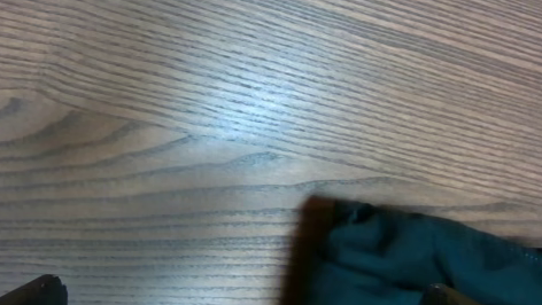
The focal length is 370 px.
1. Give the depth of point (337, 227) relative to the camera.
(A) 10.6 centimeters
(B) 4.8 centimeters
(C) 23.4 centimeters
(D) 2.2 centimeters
(C)
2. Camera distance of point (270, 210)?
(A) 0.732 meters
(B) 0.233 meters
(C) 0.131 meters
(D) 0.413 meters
(B)
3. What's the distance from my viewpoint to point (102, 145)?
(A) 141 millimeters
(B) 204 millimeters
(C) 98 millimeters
(B)
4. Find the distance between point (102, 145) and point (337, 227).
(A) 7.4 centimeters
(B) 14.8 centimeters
(B)
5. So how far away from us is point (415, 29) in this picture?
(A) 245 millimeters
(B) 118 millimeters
(A)
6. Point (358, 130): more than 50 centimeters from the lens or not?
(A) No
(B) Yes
(A)
